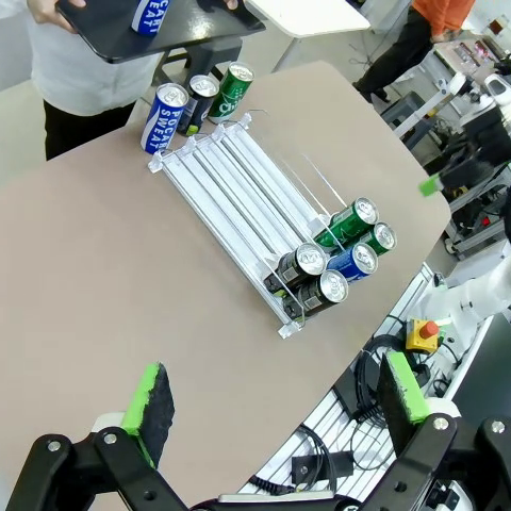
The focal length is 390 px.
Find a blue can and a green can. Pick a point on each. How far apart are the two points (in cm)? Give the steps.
Blue can: pixel (358, 261), depth ≈ 57.6 cm
Green can: pixel (381, 238), depth ≈ 61.4 cm
Gap in the image plane ≈ 6.5 cm
Depth gap = 61.4 − 57.6 = 3.8 cm
Total distance = √(gap in the image plane² + depth gap²) = √(6.5² + 3.8²) = 7.5 cm
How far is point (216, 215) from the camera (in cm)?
65.8
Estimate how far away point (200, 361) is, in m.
0.565
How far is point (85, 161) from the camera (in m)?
0.599
